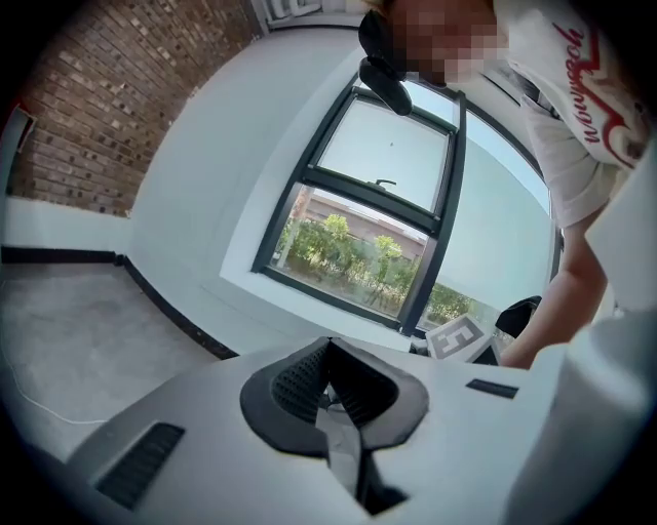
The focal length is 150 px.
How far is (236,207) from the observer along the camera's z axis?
0.552 metres

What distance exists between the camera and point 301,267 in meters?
0.894

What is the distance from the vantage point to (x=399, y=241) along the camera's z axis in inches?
33.64

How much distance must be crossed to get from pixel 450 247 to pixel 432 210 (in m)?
0.260

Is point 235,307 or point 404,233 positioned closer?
point 235,307

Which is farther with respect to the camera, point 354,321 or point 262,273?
point 262,273

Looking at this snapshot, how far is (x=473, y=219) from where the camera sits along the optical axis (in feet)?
2.731

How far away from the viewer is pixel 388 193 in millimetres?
810

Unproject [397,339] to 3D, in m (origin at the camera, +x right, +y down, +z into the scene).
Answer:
(0.317, 0.388, 0.660)

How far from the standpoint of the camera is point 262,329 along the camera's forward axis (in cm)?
53.7

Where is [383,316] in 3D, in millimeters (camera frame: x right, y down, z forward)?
(286, 316, 801)

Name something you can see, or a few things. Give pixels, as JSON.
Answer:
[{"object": "window", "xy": [390, 204]}]

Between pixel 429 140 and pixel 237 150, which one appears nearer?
pixel 237 150

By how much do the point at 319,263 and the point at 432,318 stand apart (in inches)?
30.95

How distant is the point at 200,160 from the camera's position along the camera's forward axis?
57.6cm

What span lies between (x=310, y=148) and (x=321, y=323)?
3.063 ft

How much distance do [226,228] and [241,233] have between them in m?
0.069

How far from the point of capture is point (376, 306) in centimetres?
85.5
